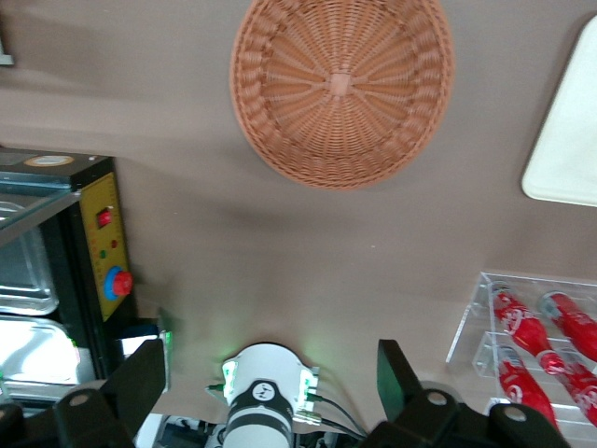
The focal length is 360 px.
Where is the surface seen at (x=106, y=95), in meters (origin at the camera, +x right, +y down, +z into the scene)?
(-0.297, -0.204, 0.549)

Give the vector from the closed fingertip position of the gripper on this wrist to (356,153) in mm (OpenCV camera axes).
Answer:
(98, -168, 393)

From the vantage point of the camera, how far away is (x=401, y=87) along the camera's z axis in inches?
20.40

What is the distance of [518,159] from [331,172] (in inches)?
11.65

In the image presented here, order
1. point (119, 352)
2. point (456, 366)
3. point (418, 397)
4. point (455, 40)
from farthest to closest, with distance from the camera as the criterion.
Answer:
point (456, 366) > point (119, 352) > point (455, 40) > point (418, 397)

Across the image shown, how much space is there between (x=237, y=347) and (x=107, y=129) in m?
0.477

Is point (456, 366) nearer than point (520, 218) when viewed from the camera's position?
No

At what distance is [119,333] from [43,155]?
12.92 inches

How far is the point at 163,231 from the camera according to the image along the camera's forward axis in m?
0.642

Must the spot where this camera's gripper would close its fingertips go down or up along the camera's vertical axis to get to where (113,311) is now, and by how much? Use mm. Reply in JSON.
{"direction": "down", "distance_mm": 88}

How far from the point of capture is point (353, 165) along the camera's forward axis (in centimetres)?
55.0

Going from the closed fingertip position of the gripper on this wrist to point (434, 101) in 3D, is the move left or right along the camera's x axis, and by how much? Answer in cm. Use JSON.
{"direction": "right", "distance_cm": 19.4}

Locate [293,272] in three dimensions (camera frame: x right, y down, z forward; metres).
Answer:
(-0.014, 0.079, 0.668)

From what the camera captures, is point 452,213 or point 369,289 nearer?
point 452,213

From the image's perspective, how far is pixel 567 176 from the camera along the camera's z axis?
0.571 meters

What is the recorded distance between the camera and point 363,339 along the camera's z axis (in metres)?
0.729

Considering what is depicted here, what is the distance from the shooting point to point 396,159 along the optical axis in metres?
0.522

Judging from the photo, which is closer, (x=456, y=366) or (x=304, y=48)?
(x=304, y=48)

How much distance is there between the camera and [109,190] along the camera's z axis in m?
0.576

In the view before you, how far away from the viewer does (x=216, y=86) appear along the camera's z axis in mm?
537

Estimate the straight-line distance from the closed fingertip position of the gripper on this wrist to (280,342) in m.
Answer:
0.605

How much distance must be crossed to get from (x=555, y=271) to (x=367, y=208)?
0.365m

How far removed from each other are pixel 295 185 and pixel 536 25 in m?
0.402

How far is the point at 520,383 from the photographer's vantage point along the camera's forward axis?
0.545m

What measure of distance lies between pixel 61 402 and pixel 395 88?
1.733 ft

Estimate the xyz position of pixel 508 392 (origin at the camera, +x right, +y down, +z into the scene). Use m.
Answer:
(0.319, 0.251, 0.552)

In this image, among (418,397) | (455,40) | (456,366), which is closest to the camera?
(418,397)
